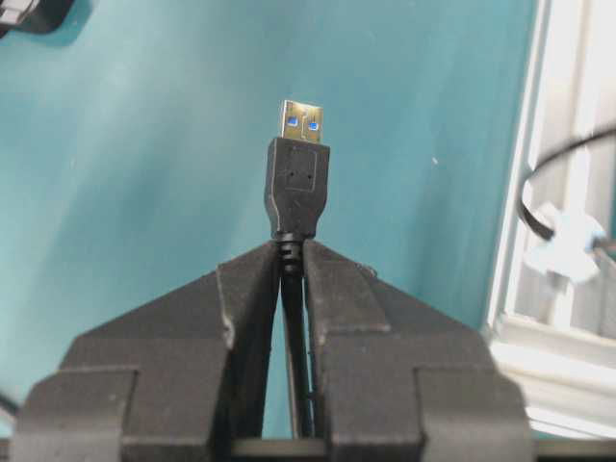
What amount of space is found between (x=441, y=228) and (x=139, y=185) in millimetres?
117

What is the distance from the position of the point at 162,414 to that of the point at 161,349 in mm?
12

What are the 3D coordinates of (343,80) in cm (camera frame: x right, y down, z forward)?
(1.6, -6.6, 25.8)

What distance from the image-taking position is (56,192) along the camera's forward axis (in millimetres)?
242

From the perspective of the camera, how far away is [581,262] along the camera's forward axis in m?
0.194

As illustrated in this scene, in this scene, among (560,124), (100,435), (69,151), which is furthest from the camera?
(69,151)

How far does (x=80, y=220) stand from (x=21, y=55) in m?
0.083

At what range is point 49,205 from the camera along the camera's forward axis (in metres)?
0.240

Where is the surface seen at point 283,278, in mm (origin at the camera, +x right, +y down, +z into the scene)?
(-5, 10, 159)

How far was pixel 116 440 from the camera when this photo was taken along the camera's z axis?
63mm

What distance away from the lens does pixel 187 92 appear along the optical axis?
257mm

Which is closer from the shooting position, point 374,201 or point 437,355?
point 437,355

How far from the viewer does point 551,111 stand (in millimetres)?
224

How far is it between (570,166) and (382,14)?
106mm

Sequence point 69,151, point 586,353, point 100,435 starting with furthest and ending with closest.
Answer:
1. point 69,151
2. point 586,353
3. point 100,435

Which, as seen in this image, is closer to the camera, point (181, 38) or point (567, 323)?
point (567, 323)

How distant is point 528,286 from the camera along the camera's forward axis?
0.662 feet

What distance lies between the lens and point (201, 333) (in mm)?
82

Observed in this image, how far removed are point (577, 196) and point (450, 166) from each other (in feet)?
0.164

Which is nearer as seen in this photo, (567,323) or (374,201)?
(567,323)

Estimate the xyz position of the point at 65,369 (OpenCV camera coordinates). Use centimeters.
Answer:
(-2.8, 1.5, 7.3)

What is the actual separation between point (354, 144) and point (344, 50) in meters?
0.045

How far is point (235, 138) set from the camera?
25.0 centimetres
